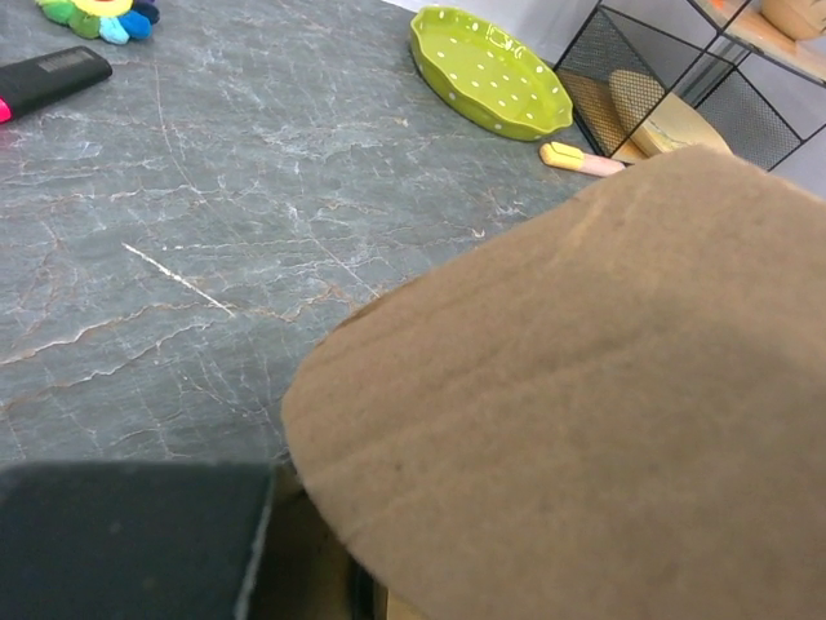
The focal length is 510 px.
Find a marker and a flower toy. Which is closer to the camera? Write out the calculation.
Marker: pixel (35, 83), depth: about 27.3 cm
Flower toy: pixel (112, 20), depth: about 32.9 cm
Comparison: 27.3 < 32.9
Closer: marker
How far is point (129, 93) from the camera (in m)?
0.32
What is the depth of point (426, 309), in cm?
6.6
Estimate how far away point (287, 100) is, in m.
0.38
